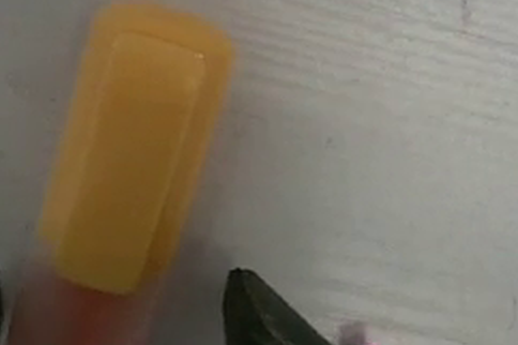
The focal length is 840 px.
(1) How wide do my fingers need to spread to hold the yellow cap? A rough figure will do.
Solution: 2 cm.
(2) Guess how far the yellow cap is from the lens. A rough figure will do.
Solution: 13 cm.
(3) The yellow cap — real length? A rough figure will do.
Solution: 5 cm.
